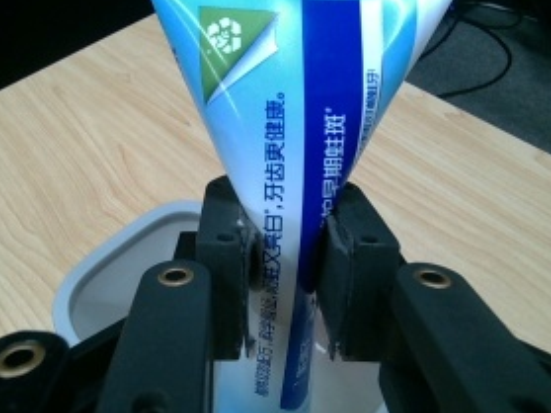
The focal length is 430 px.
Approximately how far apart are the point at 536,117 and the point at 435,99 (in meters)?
1.143

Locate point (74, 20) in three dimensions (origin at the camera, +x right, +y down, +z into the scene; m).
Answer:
(-0.316, -0.291, 0.641)

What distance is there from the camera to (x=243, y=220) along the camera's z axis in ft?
0.282

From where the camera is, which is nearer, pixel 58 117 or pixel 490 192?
pixel 490 192

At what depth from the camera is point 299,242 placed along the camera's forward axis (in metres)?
0.088

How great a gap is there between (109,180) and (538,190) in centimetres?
32.3

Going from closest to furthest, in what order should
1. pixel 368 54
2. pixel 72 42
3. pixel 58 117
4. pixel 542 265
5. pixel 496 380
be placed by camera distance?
pixel 496 380
pixel 368 54
pixel 542 265
pixel 58 117
pixel 72 42

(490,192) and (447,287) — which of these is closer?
(447,287)

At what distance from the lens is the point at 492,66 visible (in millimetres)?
1467

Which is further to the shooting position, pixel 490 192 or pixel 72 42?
pixel 72 42

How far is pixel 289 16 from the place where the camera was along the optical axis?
0.071 meters

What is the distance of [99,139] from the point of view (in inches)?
13.99

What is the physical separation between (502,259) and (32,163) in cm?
35.9

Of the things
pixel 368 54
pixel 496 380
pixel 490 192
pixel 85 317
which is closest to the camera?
pixel 496 380

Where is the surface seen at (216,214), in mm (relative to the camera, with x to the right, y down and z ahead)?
(-12, 2, 87)

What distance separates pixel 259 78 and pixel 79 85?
1.255 feet

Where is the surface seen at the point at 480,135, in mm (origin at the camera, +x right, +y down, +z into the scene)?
(167, -59, 362)

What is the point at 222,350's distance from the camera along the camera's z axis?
0.270ft

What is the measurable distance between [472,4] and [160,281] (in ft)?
6.325

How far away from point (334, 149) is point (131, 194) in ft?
0.882

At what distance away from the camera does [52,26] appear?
0.626 meters

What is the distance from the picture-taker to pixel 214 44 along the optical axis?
73 mm

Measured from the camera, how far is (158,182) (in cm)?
32.8
